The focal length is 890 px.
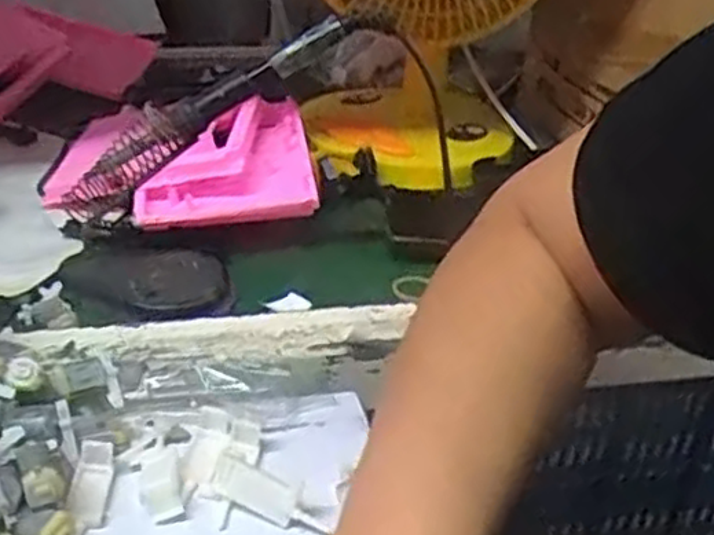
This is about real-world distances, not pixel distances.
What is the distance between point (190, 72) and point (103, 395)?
578mm

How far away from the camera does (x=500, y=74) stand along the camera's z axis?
0.954 meters

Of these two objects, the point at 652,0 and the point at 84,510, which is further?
the point at 652,0

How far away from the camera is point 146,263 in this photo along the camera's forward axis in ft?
1.866

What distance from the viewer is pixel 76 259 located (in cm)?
57.7

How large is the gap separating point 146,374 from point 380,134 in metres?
0.346

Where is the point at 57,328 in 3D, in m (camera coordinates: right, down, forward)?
(-0.175, 0.035, 0.509)

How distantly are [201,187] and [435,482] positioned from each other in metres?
0.392

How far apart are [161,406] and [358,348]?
11.7 centimetres

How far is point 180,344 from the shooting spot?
0.504 metres

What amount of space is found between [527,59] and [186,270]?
450 mm

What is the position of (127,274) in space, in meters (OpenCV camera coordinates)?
(-0.144, 0.004, 0.550)

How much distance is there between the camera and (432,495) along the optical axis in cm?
29.4

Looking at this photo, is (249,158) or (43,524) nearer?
(43,524)

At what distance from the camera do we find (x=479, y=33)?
714 mm

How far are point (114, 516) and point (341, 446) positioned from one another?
0.119m

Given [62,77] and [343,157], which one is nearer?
[343,157]

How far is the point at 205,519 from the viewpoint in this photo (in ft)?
1.341

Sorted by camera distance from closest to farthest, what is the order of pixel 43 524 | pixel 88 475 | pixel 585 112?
pixel 43 524
pixel 88 475
pixel 585 112

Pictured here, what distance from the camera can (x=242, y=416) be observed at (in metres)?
0.464

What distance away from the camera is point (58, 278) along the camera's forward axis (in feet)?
1.817

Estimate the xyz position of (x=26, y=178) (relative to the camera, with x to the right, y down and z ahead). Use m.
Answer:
(-0.267, -0.072, 0.704)

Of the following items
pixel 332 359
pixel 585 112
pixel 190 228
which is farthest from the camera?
pixel 585 112
